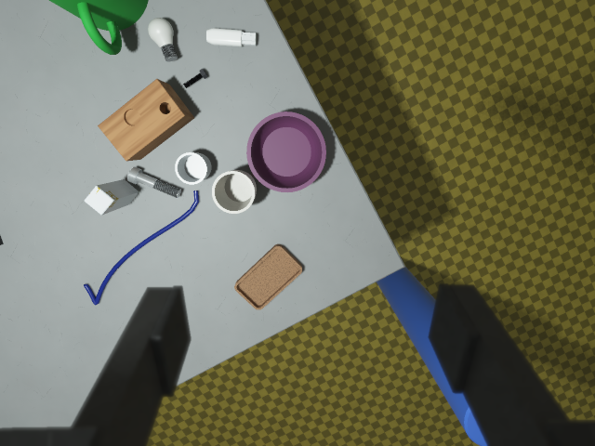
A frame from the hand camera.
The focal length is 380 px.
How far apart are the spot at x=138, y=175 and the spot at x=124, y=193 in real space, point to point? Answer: 3 centimetres.
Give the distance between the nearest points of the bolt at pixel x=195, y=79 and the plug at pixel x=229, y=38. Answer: 3 centimetres.
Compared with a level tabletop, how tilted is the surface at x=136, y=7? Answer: 90 degrees.
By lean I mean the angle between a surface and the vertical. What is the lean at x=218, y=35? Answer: 90 degrees.
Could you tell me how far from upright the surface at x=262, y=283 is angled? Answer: 90 degrees.
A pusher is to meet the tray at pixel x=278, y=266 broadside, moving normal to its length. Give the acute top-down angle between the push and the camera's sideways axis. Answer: 49 degrees.
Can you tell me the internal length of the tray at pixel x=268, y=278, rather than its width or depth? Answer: 7 centimetres.
